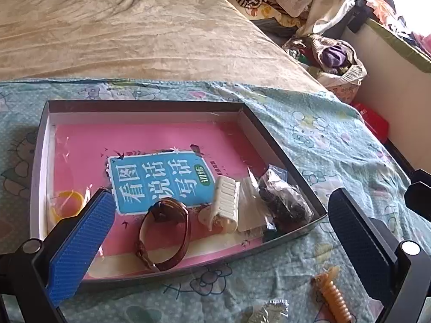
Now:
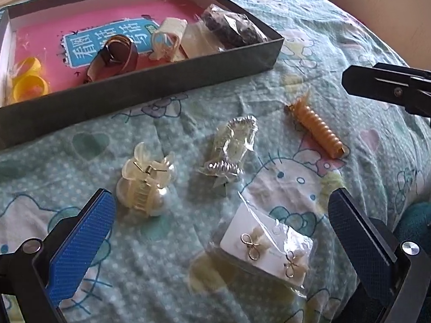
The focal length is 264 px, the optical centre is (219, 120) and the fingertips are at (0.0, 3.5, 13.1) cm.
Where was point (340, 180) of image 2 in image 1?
out of view
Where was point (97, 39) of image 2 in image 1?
[145, 177]
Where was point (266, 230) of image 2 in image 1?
out of view
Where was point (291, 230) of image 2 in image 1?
out of view
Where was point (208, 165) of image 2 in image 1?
out of view
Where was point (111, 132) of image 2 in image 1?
[163, 308]
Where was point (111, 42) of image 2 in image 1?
[163, 204]
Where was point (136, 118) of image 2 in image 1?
[185, 294]
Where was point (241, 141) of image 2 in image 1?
out of view
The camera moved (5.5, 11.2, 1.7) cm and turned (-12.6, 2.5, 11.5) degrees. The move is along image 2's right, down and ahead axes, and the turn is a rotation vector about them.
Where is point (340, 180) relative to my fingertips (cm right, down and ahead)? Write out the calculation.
Same point in image 1: out of view, so can't triangulate
Depth by eye ≈ 21.1 cm
Right of the camera ≈ 10.7 cm
Down from the camera ≈ 5.3 cm
From the fingertips = (right, down, depth) - fingertips = (10.7, 5.3, 21.1) - (0.0, 3.5, 13.1) = (10.7, 1.8, 8.0) cm
Between the fingers? no
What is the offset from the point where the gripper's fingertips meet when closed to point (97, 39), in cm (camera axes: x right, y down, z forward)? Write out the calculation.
Same point in image 1: (145, 177)
Lens distortion: too large to triangulate
Depth by eye ≈ 27.3 cm
Right of the camera ≈ -14.1 cm
Down from the camera ≈ -9.4 cm
From the fingertips = (right, down, depth) - fingertips = (-14.1, -9.4, 27.3) - (0.0, 3.5, 13.1) = (-14.1, -12.9, 14.2) cm
Between the fingers? no
